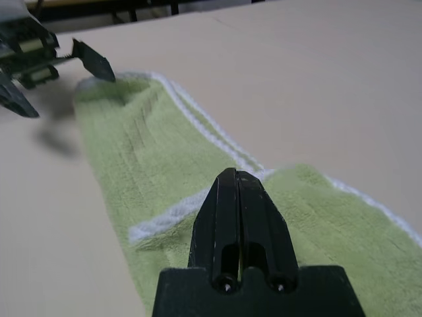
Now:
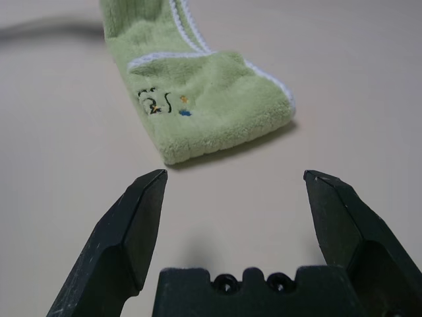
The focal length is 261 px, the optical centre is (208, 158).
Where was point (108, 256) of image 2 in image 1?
on the gripper
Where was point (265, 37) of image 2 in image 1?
[277, 76]
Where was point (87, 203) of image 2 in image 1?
out of view
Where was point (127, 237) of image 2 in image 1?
on the gripper
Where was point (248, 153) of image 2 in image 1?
hidden
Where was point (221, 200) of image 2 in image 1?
out of view
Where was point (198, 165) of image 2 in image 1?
out of view
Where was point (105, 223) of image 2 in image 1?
on the gripper
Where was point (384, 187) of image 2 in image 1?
out of view
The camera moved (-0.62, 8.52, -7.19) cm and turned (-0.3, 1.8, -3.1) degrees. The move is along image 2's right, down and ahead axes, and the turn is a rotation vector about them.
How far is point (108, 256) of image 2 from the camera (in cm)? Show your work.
In image 1: it moves with the camera, so can't triangulate
Depth by eye ≈ 7.7 cm
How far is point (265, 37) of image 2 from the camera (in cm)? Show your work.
In image 1: (277, 76)
Lens distortion: small
With the camera's turn undone = (277, 76) rotated by (0.3, -1.8, 3.1) degrees = (273, 79)
Disparity in y = 79 - 37 = 42 px
Pixels from centre = 79 - 158 = -79 px
Depth = (focal length × move down - pixels from centre × move ahead) / disparity = (261 × 8.52 - (-79) × (-7.19)) / 42 = (2223.72 - 568.01) / 42 = 1655.71 / 42 = 39.4 cm
